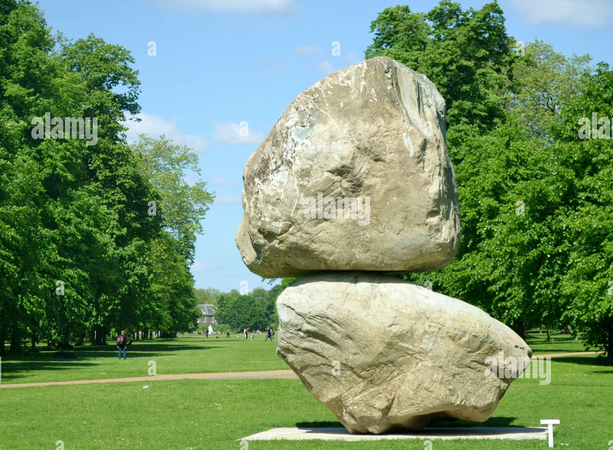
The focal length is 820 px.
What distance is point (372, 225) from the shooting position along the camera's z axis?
48.1ft

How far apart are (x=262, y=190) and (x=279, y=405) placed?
29.8ft

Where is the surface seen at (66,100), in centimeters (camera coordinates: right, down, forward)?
(-1425, -736, 4943)

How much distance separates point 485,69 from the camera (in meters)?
49.3

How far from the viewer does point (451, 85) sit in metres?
48.2

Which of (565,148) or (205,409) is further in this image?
(565,148)

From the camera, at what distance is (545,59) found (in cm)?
6316

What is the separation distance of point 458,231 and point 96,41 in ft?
173

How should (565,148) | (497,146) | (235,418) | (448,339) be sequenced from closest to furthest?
(448,339), (235,418), (565,148), (497,146)

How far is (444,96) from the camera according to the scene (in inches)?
1921

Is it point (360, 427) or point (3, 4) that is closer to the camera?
point (360, 427)

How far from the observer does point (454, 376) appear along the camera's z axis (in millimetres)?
14342

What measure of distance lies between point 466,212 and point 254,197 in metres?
32.2

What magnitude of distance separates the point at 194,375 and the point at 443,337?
21.7 m

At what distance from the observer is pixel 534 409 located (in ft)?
67.2

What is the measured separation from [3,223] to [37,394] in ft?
33.8

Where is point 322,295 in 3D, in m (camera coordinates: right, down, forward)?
(0.29, 1.27, 14.73)

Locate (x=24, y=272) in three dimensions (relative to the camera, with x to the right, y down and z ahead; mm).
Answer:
(-12696, 2164, 37468)

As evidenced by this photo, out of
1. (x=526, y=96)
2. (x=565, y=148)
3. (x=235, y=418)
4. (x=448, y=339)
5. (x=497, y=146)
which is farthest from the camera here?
(x=526, y=96)

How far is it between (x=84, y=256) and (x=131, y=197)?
10131 mm

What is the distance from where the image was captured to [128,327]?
203ft

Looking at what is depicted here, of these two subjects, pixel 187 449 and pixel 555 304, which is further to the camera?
pixel 555 304

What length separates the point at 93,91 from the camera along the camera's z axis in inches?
2374
